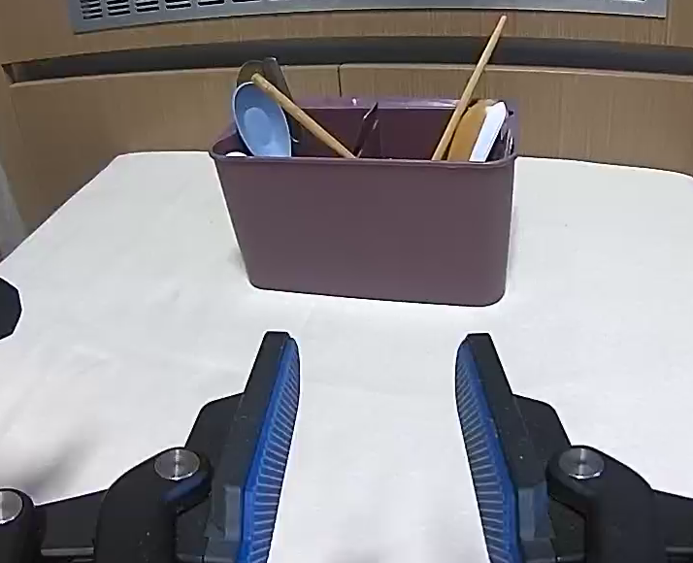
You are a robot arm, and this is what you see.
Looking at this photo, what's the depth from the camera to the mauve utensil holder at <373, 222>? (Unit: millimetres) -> Roughly 358 millimetres
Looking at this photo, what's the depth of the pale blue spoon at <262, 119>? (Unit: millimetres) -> Roughly 389 millimetres
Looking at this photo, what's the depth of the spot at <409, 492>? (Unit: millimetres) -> Roughly 278 millimetres
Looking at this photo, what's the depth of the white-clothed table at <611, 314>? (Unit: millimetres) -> Roughly 355 millimetres
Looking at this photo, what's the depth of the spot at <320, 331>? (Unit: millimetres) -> Roughly 380 millimetres
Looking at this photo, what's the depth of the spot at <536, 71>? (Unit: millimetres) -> Roughly 474 millimetres
